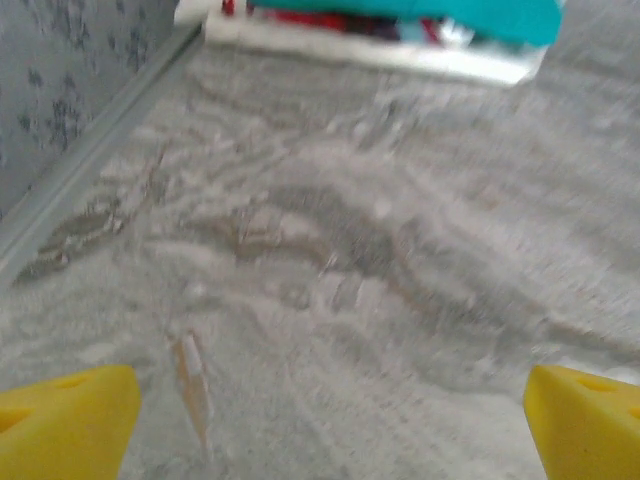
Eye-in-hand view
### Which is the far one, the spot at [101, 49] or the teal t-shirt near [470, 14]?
the spot at [101, 49]

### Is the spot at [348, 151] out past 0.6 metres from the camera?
No.

